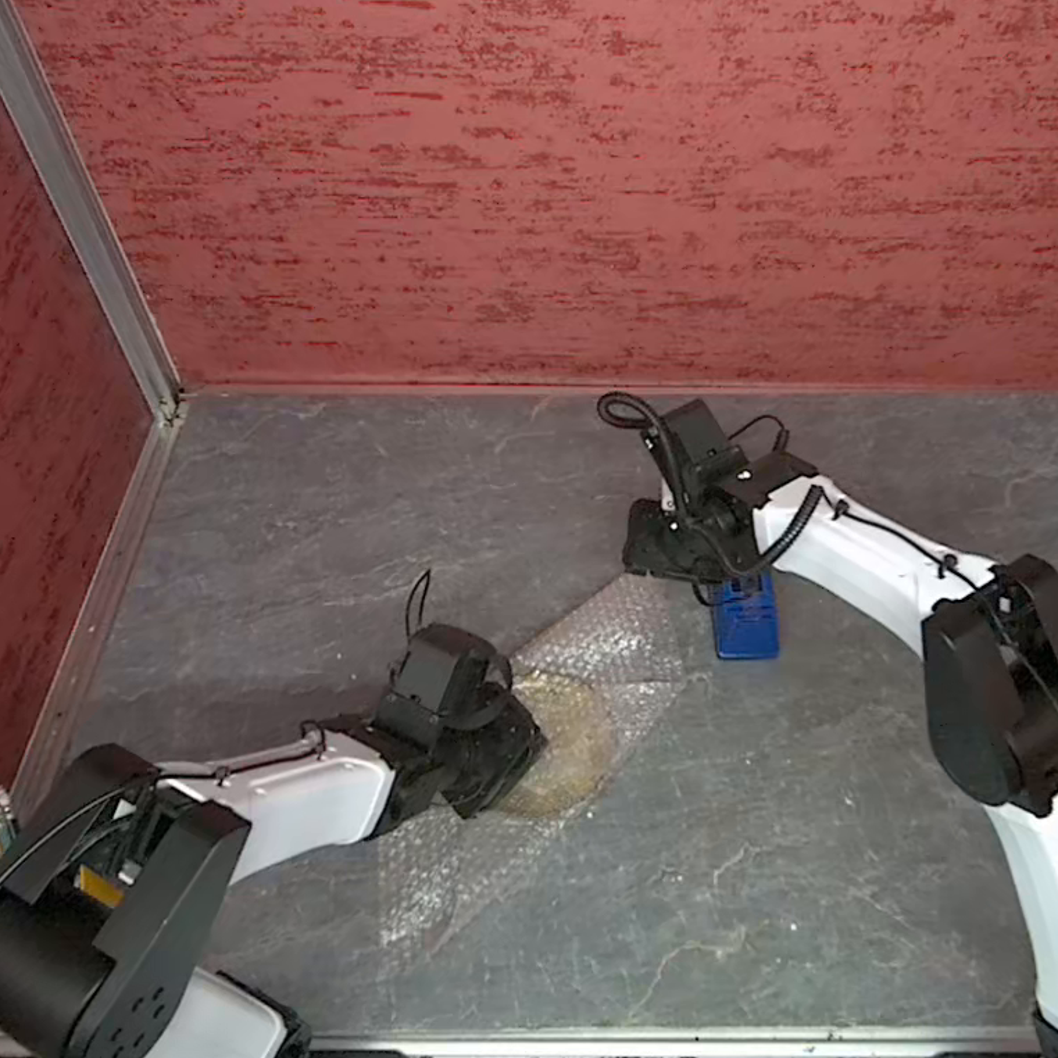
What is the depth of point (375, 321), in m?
1.185
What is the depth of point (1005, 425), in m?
1.209
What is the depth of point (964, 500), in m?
1.153
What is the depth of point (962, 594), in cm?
59.9
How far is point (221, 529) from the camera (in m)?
1.106
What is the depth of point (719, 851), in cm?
88.2
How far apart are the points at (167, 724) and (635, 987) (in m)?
0.500
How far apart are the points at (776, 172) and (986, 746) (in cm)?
64.3
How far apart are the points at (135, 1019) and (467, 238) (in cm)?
81.9
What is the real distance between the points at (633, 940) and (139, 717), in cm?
51.4
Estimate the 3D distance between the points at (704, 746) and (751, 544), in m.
0.283
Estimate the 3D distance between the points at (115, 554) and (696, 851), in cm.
72.9
